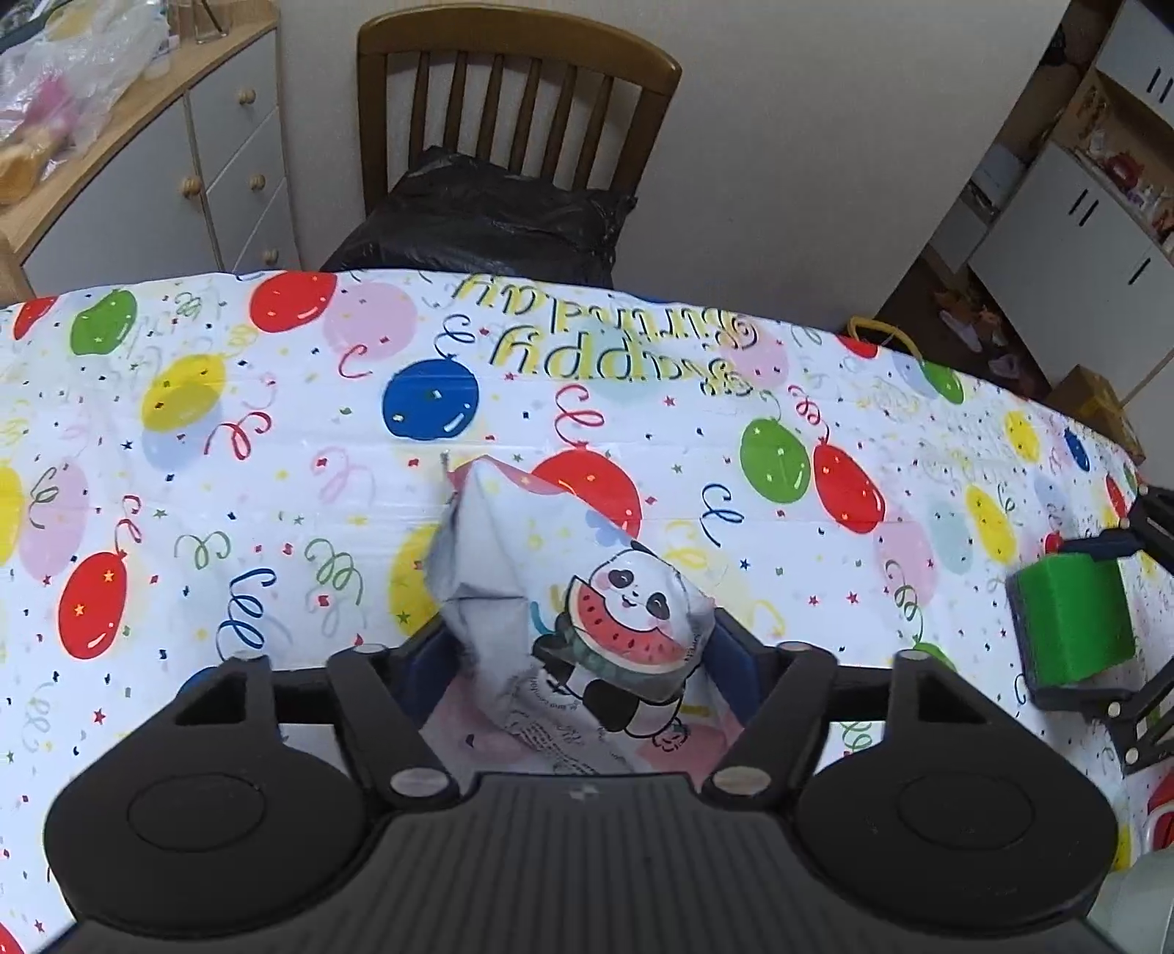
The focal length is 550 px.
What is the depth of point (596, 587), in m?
0.137
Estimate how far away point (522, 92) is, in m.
0.629
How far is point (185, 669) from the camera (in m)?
0.131
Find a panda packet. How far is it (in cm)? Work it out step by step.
Pixel: (580, 634)
Edge pixels: (434, 536), (681, 719)
Span in the image = √((681 - 434)² + (719 - 536)²) = 307 px
Actual span ≈ 7.8 cm
Depth = focal length × actual span / span in the image = 550 × 7.8 / 307 = 14.0 cm
